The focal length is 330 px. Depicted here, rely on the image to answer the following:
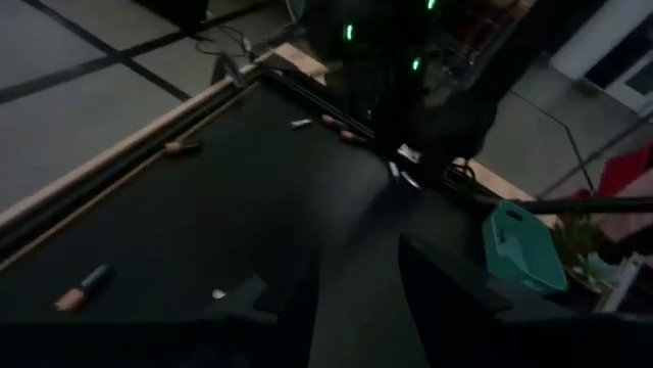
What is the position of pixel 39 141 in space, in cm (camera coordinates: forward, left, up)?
(125.7, 111.3, 17.4)

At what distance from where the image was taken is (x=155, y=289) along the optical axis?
1.046ft

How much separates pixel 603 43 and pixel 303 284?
5.821 metres

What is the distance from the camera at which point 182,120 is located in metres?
0.452

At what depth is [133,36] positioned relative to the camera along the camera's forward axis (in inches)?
75.10

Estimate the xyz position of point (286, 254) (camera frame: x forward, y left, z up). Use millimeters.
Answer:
(404, 52, -82)

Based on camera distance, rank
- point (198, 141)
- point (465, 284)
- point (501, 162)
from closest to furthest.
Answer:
point (465, 284)
point (198, 141)
point (501, 162)

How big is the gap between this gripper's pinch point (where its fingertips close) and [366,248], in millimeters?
362

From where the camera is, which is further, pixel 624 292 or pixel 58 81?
pixel 58 81

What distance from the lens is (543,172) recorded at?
9.790ft

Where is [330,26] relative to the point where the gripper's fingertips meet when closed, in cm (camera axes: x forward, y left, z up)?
(18.6, 0.9, 16.3)

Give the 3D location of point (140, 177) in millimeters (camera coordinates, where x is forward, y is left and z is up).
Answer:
(389, 223, 11)

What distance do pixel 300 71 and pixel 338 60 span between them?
0.379 m

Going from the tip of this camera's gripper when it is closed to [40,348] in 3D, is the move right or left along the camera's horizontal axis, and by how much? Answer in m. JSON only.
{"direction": "left", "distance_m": 0.041}

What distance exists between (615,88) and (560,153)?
6.997 ft

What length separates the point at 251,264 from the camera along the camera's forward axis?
37.6 centimetres

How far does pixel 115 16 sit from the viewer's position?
1951mm

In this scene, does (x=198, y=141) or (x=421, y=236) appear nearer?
(x=198, y=141)

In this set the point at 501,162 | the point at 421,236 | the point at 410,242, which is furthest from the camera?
the point at 501,162

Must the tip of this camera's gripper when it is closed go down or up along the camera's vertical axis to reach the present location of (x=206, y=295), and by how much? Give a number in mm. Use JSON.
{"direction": "down", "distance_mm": 92}

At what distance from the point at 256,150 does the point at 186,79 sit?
1621 mm

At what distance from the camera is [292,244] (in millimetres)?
416

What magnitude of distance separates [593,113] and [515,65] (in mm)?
5233

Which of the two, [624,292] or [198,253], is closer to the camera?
[198,253]

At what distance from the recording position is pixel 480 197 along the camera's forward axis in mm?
625

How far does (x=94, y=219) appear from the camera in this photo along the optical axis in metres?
0.337

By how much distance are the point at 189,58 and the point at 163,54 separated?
0.139 metres
